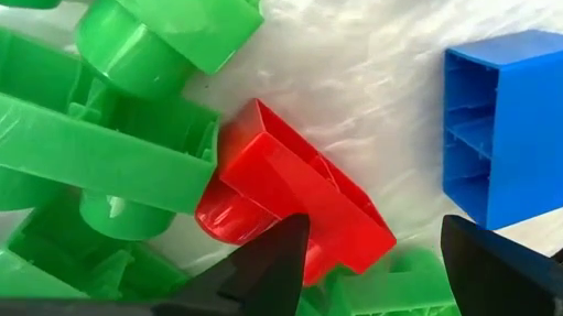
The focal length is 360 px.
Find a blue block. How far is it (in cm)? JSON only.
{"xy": [530, 77], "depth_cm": 10.3}
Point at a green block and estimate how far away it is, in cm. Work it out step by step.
Location: (173, 17)
Edges: (78, 32), (253, 32)
Size in the image = 253 - 78 = 175 px
True size ~ 3.8 cm
Distance = focal length * true size / size in the image = 360 * 3.8 / 175 = 7.8 cm
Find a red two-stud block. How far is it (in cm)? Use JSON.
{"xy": [275, 181], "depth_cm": 10.0}
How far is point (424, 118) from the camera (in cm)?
13.4
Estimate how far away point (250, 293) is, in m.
0.061
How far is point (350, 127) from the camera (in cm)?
12.9
